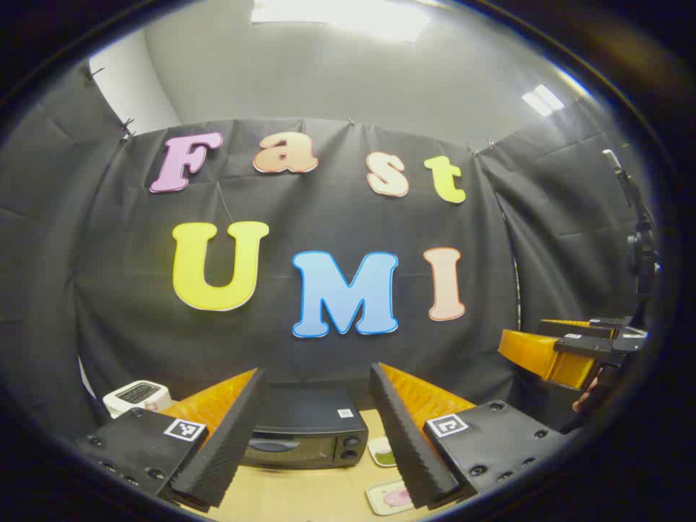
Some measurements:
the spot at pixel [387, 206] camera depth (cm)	85.9
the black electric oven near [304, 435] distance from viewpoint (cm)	33.8
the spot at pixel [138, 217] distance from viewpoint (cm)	59.0
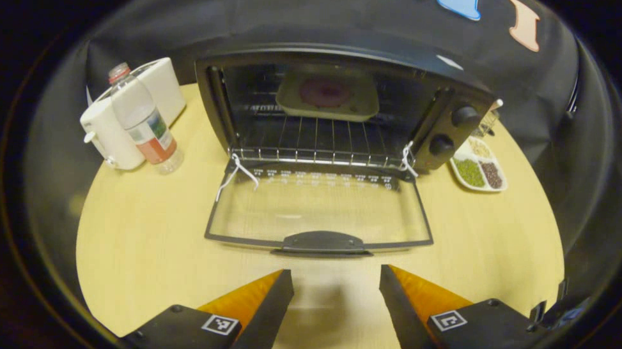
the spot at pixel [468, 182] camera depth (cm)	28.8
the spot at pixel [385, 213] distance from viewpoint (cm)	26.9
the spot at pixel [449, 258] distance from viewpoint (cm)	22.3
